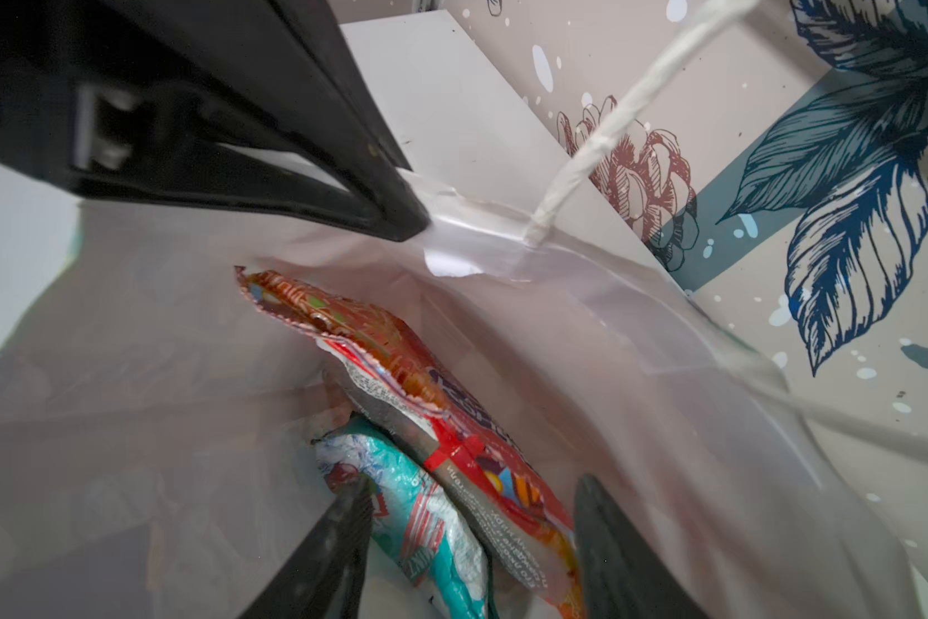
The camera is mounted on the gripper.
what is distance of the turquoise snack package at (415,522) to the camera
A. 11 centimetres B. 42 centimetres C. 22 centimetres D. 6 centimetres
C.
